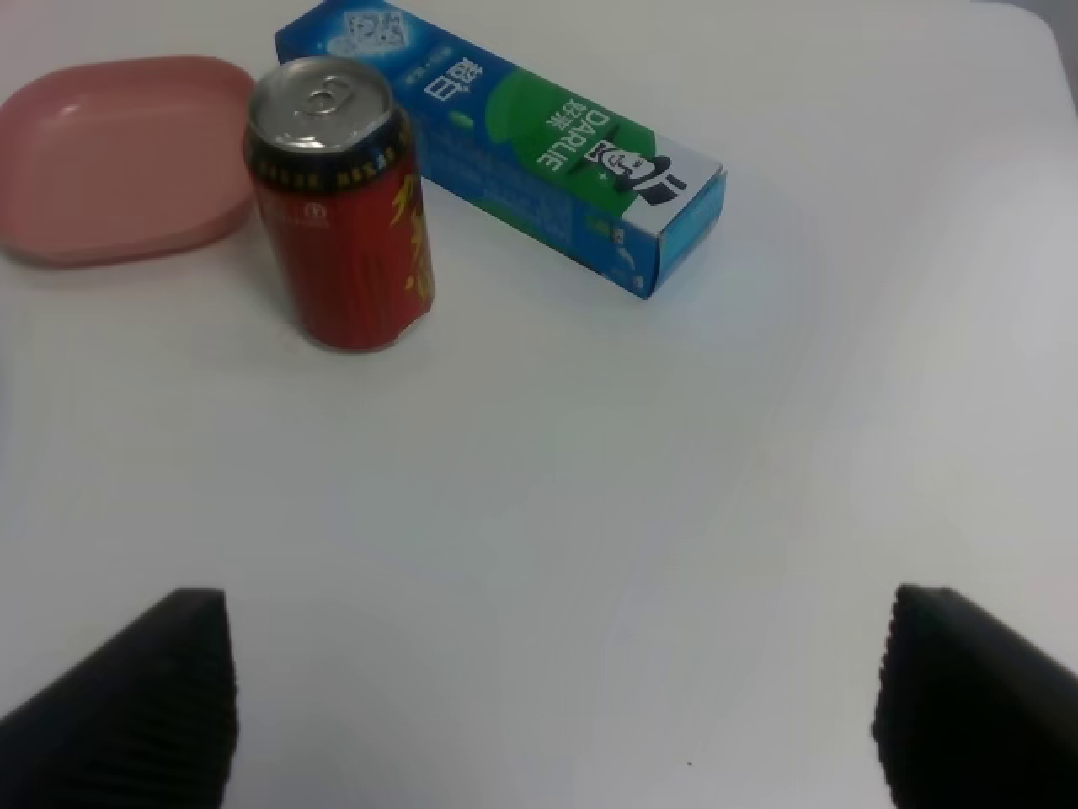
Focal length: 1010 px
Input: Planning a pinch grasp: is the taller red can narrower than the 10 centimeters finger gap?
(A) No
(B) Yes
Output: B
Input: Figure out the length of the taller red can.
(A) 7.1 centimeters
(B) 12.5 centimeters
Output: B
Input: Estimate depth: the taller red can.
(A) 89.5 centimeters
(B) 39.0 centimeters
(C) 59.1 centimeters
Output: B
